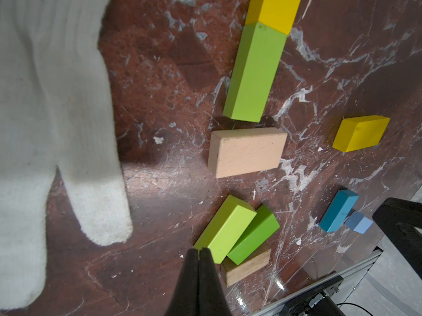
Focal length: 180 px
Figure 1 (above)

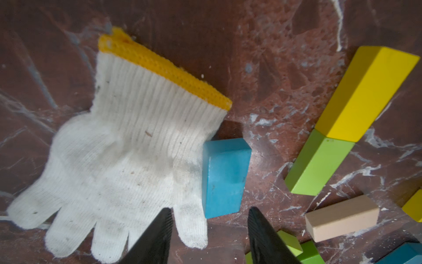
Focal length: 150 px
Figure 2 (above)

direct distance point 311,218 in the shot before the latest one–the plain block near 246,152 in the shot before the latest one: 192 millimetres
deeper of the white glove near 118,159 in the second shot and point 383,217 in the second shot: point 383,217 in the second shot
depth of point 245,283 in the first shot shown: 254 millimetres
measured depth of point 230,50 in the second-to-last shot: 109 millimetres
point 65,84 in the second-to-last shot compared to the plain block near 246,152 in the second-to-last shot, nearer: point 65,84 in the second-to-last shot
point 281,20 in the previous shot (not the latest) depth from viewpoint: 102 millimetres
